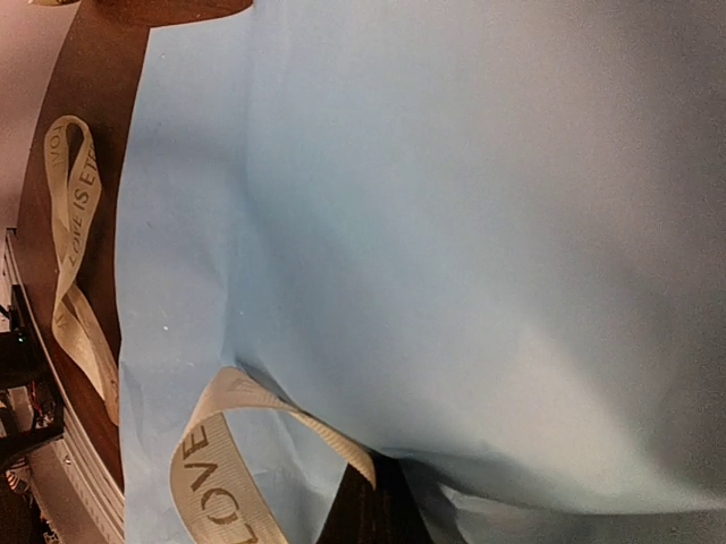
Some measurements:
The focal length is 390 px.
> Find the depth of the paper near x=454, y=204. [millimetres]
91 mm
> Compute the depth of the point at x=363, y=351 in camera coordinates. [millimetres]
98 mm
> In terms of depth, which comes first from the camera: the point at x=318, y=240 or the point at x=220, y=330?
The point at x=318, y=240
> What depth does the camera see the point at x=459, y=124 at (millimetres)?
91 mm
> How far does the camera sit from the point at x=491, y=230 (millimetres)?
86 mm
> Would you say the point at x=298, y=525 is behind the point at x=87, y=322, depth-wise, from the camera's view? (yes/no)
No
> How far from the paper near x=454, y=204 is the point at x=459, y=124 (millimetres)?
21 mm
